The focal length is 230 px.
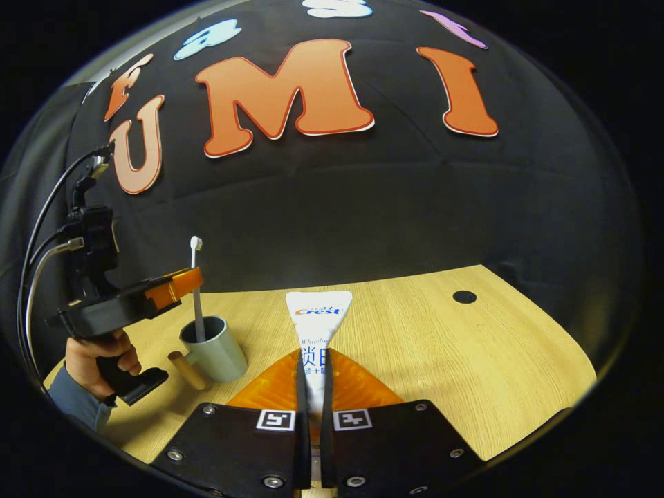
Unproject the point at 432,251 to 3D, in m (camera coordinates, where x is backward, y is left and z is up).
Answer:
(-0.473, -0.233, -0.005)

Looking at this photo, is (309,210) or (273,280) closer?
(309,210)

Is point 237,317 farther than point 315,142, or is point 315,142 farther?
point 237,317

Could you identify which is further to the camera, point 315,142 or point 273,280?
point 273,280

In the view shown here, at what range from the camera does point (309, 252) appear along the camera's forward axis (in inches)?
19.10

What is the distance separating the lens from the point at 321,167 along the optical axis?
0.40 m

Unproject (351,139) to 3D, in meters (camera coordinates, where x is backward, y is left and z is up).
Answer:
(-0.370, -0.042, 0.234)

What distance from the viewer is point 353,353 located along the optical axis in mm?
296

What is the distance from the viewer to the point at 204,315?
43.8 cm

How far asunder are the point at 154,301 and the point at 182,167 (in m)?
0.41

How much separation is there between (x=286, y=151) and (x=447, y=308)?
0.46m

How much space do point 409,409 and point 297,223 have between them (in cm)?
43.0

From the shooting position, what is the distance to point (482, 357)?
8.94 inches

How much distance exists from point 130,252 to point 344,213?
2.272ft

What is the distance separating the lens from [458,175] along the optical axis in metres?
0.39

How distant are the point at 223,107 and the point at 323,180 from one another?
291 millimetres

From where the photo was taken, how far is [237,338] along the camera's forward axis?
0.35 m

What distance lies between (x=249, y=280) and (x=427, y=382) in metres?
0.47

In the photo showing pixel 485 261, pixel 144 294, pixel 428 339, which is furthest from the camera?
pixel 485 261

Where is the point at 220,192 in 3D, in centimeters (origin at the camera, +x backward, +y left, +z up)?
(-42.5, 24.1, 14.3)

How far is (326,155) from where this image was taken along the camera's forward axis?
1.272 ft

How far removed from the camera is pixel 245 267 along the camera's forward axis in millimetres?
508

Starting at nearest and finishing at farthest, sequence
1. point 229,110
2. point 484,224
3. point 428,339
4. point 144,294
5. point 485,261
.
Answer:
point 144,294
point 428,339
point 229,110
point 484,224
point 485,261
